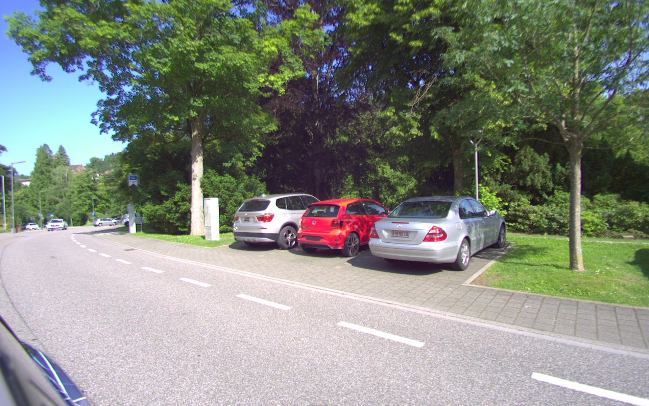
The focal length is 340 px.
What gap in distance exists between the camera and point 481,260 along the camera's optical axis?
24.7ft

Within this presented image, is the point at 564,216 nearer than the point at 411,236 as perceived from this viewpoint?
No

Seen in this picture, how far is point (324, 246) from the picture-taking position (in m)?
8.41

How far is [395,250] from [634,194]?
16317mm

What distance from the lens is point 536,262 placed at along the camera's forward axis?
22.7 feet

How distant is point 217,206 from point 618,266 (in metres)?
11.8

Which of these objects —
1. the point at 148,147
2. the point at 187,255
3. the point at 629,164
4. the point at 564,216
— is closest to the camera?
the point at 187,255

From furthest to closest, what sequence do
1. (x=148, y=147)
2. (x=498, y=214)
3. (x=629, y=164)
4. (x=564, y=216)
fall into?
(x=148, y=147) > (x=629, y=164) > (x=564, y=216) > (x=498, y=214)

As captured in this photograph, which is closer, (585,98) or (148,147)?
(585,98)

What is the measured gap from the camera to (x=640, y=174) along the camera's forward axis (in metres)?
16.9

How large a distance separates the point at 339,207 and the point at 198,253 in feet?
15.9

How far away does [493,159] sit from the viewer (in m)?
15.8

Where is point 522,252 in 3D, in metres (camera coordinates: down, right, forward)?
(1.18, 4.85, 8.06)

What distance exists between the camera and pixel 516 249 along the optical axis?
8421mm

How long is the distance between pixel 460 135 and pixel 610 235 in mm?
7082

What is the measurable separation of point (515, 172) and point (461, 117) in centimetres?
1371

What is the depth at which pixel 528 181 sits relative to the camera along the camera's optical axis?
17.3 m

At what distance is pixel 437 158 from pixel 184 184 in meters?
13.1

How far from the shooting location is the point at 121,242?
15.3 metres

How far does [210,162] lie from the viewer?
28.1 m

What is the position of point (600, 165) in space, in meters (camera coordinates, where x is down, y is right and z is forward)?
(-1.76, 14.03, 16.82)

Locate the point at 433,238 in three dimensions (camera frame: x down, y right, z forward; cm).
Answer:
(64, 208, 614)

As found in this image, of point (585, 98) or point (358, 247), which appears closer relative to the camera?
point (585, 98)
